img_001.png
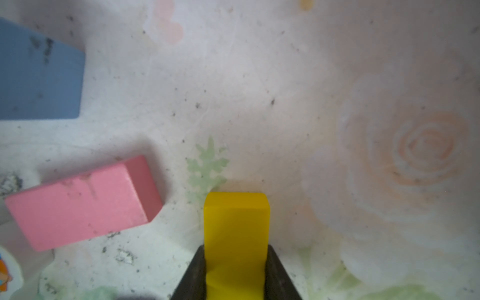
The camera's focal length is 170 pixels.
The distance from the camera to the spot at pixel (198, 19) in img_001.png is 71 millimeters.
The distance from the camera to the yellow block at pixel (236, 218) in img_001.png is 76 millimeters.
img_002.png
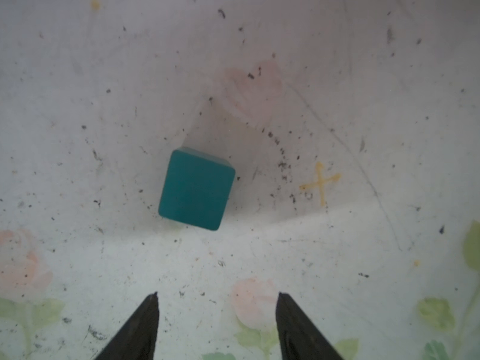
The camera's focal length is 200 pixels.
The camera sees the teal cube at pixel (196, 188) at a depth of 92 millimeters.
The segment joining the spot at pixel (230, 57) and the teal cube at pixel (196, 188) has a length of 69 millimeters.
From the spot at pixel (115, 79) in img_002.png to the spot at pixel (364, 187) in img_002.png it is 159 millimeters.
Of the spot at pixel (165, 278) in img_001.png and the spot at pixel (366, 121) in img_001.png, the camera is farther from the spot at pixel (165, 278) in img_001.png.
